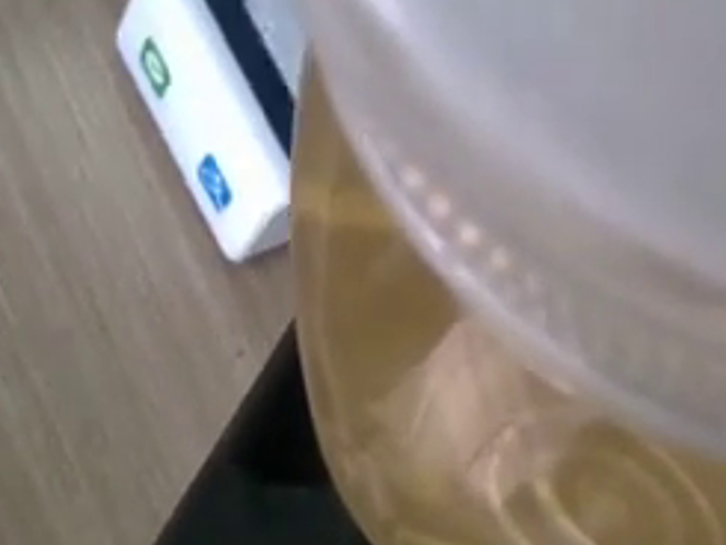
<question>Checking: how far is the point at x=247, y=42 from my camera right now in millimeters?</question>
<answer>331 mm</answer>
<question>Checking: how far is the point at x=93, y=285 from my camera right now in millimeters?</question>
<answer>353 mm</answer>
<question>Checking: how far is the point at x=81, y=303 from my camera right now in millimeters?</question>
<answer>349 mm</answer>
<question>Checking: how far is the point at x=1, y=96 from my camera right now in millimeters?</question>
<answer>363 mm</answer>
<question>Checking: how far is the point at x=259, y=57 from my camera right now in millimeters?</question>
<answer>330 mm</answer>
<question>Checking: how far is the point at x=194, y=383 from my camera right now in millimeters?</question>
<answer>352 mm</answer>
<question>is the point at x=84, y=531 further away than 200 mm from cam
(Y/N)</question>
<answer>Y</answer>
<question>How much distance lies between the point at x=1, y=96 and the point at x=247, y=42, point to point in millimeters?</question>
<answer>89 mm</answer>
